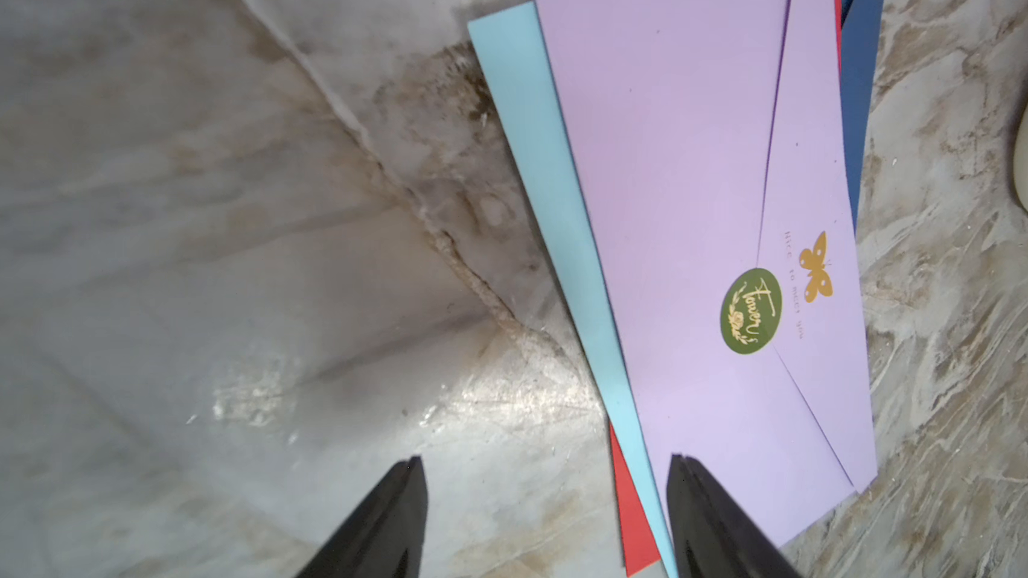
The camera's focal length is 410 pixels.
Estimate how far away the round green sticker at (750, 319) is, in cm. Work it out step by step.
True span ≈ 3.3 cm
Edges: (746, 354), (756, 268)
Span in pixels = √((756 − 746)² + (354 − 268)²) = 87 px
Distance = focal length × true span ÷ span in pixels = 410 × 3.3 ÷ 87 = 15.6 cm
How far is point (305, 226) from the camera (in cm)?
10.2
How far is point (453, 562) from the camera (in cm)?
13.1
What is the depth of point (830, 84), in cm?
15.5
